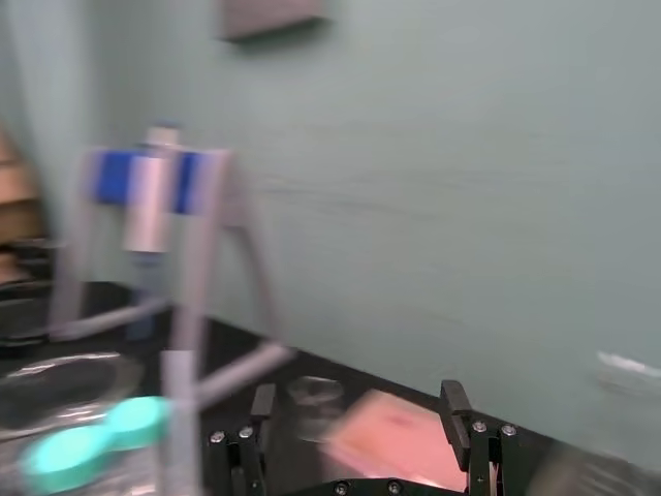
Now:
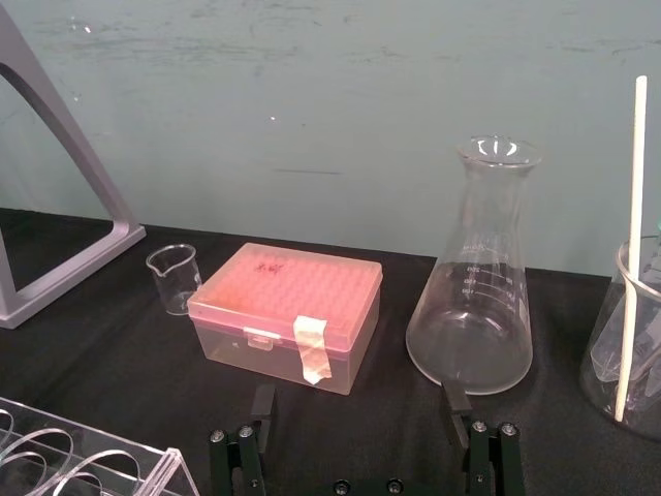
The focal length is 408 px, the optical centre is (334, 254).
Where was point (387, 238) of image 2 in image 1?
[508, 399]
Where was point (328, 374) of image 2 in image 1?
out of view
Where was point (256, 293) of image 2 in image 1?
[384, 443]
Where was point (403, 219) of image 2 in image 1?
[527, 384]
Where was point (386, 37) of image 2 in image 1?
[526, 218]
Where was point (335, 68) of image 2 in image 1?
[475, 236]
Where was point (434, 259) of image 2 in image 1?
[557, 444]
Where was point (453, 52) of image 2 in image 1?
[593, 238]
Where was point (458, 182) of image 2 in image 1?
[591, 359]
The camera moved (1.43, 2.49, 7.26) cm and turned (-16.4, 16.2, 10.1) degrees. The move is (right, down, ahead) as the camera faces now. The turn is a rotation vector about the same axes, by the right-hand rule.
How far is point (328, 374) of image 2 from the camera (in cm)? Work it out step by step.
Same point in image 1: out of view, so can't triangulate
Estimated depth ≈ 25.6 cm
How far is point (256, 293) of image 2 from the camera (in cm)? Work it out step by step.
Same point in image 1: (384, 443)
Lens distortion: small
Corrected for the turn = (384, 443) rotated by (16.4, -16.2, -10.1) degrees = (288, 314)
Disparity in x = 288 - 256 = 32 px
Pixels from centre = 288 - 334 = -46 px
Depth = (focal length * move right - pixels from centre * move ahead) / disparity = (408 * 1.43 - (-46) * 7.26) / 32 = (583.44 - (-333.96)) / 32 = 917.4 / 32 = 28.7 cm
